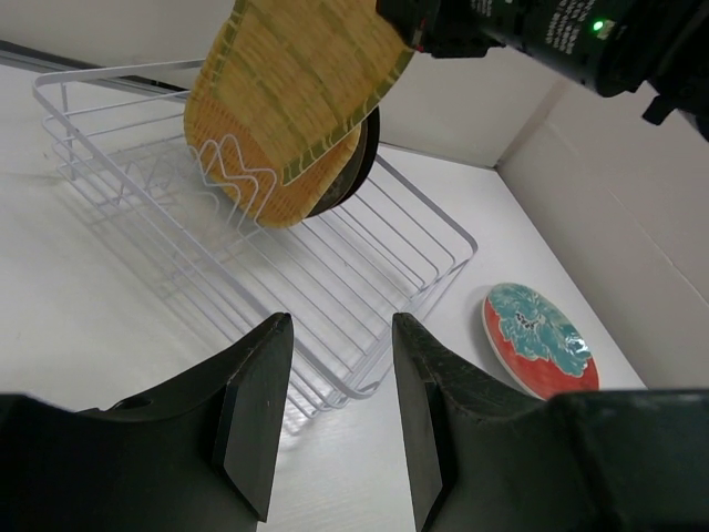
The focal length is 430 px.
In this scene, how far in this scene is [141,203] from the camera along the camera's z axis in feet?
1.589

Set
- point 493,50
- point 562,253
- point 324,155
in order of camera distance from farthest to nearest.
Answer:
point 562,253 > point 493,50 > point 324,155

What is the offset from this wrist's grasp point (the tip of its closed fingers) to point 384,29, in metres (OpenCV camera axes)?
(0.027, -0.206, 0.186)

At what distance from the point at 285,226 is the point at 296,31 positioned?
0.679 ft

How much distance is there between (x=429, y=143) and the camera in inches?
37.02

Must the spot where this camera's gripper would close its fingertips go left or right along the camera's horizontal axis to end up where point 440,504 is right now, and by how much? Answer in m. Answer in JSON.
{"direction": "right", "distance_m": 0.020}

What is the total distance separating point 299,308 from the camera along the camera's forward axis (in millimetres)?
502

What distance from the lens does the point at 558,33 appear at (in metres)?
0.204

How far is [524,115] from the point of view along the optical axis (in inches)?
38.28

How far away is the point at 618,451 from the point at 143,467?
0.052 metres

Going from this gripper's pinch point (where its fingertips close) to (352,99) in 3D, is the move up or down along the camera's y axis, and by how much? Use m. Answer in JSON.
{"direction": "up", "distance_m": 0.164}

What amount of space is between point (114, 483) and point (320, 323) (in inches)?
17.99

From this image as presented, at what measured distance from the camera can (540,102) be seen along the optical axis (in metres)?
0.956

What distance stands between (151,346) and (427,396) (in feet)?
1.232

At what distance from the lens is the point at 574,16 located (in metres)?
0.196

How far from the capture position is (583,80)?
20.7cm

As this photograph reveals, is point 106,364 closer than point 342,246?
Yes

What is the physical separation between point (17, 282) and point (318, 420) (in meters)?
0.296

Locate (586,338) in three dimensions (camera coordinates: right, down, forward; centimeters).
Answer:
(40.4, 11.7, 76.0)

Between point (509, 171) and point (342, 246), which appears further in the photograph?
point (509, 171)

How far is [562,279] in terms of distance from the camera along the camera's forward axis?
85.4cm

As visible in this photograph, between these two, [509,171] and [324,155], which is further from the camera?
[509,171]

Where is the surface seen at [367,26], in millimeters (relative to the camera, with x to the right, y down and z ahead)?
(8, -195, 341)

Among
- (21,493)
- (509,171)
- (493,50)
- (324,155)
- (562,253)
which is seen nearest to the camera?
(21,493)

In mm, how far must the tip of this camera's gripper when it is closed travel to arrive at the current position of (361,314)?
395

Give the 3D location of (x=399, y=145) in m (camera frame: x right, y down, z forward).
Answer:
(0.088, -0.266, 0.912)

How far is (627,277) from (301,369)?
695 millimetres
